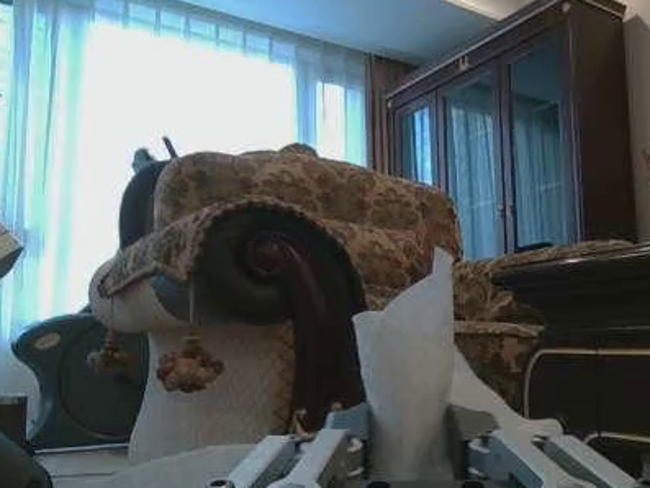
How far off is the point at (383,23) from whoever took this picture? approximately 4.01m
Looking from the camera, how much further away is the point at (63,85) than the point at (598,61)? approximately 0.48m
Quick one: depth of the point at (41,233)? approximately 3.42m
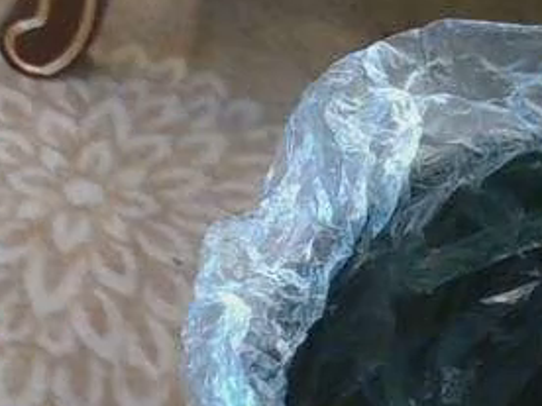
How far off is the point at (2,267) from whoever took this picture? approximately 0.58m
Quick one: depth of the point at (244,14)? approximately 0.93m
